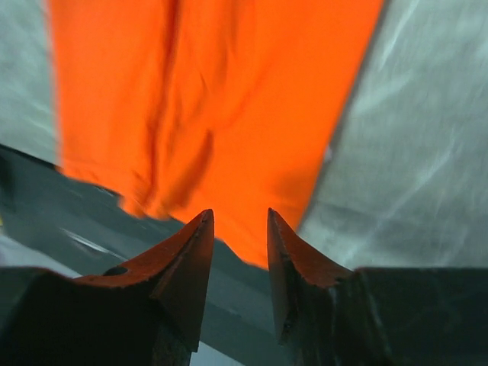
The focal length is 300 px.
Does the orange cloth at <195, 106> lie left or right of the jaws?
(A) right
(B) left
(B)
What's the approach-axis offset to the orange cloth from the fingertips?
(A) 6.7 cm
(B) 4.0 cm
(C) 11.2 cm
(D) 18.6 cm
(A)
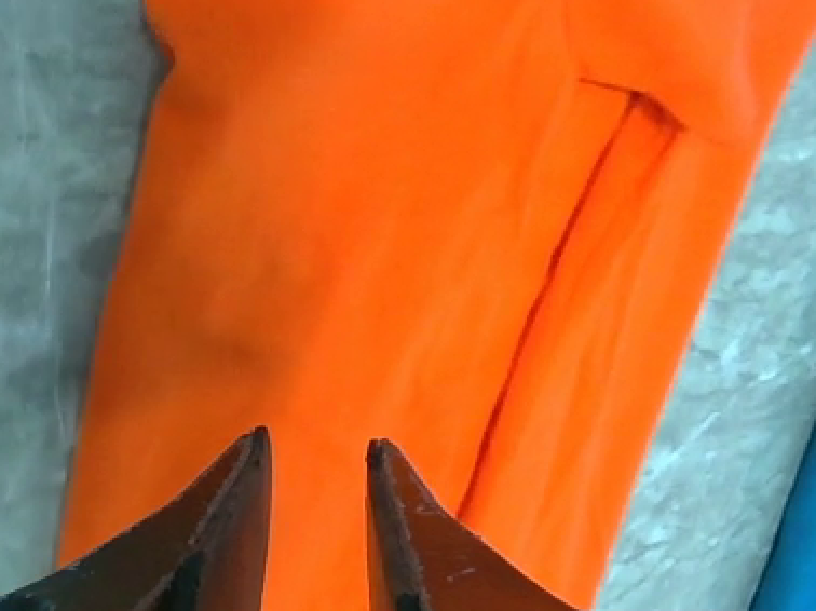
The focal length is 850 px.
Does the cloth at <486, 63> lie left or right of the jaws?
(A) left
(B) right
(B)
What's the approach-axis offset to the cloth at <486, 63> from the fingertips?
(A) 10.6 cm
(B) 7.3 cm
(A)
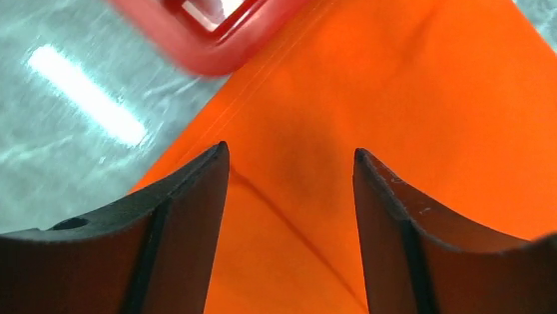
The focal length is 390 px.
Does the red plastic tray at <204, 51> lie left or right of the jaws?
(A) right
(B) left
(B)
What's the approach-axis offset to the red plastic tray from the fingertips?
(A) 2.3 cm
(B) 1.3 cm
(C) 4.1 cm
(C)
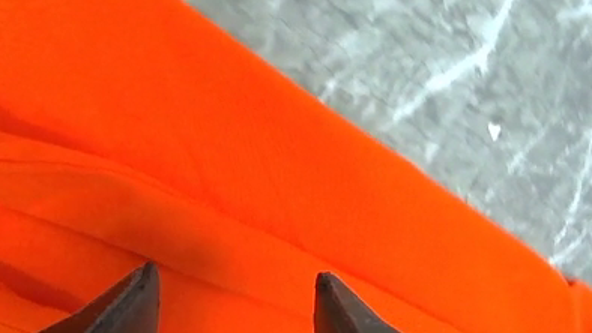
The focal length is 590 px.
Does the cloth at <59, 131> lie left or right of the jaws?
(A) right
(B) left
(B)
What's the approach-axis offset to the cloth from the fingertips?
(A) 14.2 cm
(B) 7.3 cm
(B)
